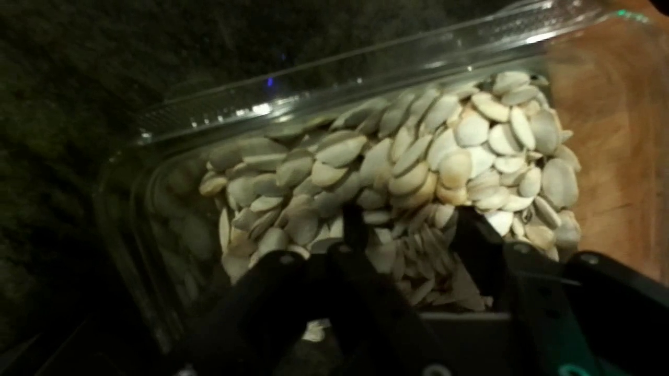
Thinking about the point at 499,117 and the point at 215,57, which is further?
the point at 215,57

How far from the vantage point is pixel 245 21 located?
0.548 feet

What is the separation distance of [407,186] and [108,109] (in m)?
0.141

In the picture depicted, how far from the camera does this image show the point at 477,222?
0.147m

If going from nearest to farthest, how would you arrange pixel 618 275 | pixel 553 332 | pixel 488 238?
pixel 553 332, pixel 618 275, pixel 488 238

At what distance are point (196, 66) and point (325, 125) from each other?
0.072 meters

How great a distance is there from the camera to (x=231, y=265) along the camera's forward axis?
0.522 feet

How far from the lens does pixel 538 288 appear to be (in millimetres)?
97

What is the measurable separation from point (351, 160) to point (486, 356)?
8.3 cm

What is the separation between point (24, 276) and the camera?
20.2 centimetres

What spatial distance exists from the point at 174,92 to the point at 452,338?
155 mm

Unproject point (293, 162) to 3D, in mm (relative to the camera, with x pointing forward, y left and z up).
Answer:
(147, 17, 10)

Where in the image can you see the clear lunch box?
(261, 108)

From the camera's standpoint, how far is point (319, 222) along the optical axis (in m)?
0.153

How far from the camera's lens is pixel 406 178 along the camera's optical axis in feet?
0.466

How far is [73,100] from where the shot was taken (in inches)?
6.90

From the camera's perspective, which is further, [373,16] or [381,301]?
[373,16]

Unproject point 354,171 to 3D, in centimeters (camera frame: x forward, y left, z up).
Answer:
(14.7, -0.6, 0.7)
